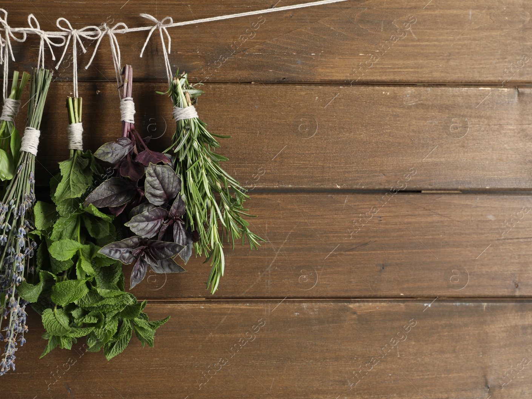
Prompt: Measure the width of the mint leaf at (x=67, y=291) from the image. Give it in cm. Leave out the unit.
Response: 2.5

Prompt: What's the span of the rosemary sprig at (x=207, y=186) along its longest direction? Give it in cm. Leave out the unit.
Response: 26.2

Prompt: Before I do anything, I need to know how wide the dark purple leaf at (x=111, y=193) is. Give it in cm. Leave out the unit.
Response: 3.1

Prompt: camera to the dark purple leaf at (x=111, y=193) distance pls
Give it in cm. Leave out the unit.
Response: 54.6

Prompt: Actual length of the dark purple leaf at (x=111, y=193), please. Give it in cm. Leave out the unit.
Response: 6.0

Prompt: What is the real-world size of the mint leaf at (x=67, y=291) at its longest? Give it in cm. Leave out the unit.
Response: 4.1

